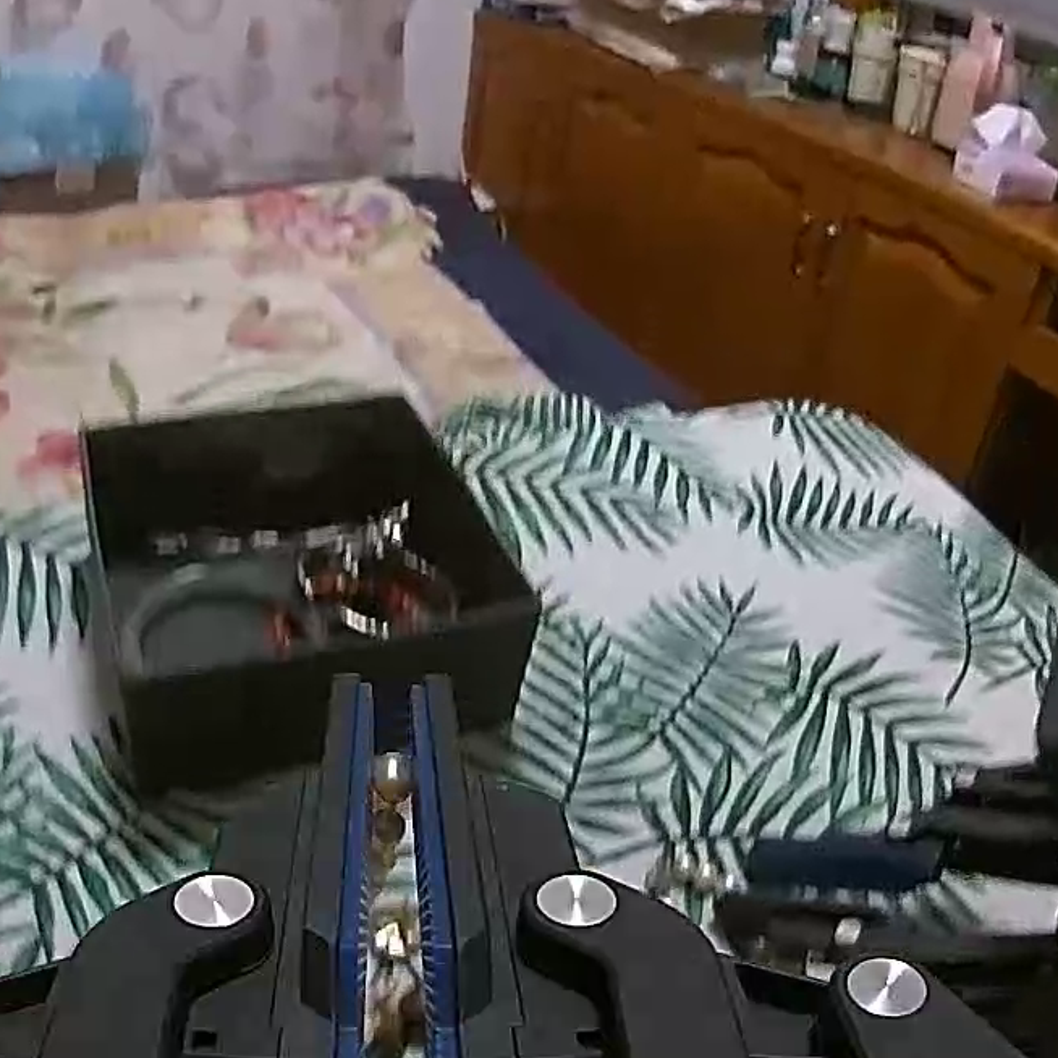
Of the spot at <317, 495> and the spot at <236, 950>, the spot at <236, 950> is higher.
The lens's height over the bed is 25.6 cm.
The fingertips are 15.3 cm off the bed.
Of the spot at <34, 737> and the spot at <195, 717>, the spot at <34, 737> is lower.
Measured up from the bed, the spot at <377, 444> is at 3.8 cm.
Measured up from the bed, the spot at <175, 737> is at 2.9 cm.
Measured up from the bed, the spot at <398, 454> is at 3.7 cm.
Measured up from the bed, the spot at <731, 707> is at 0.0 cm.
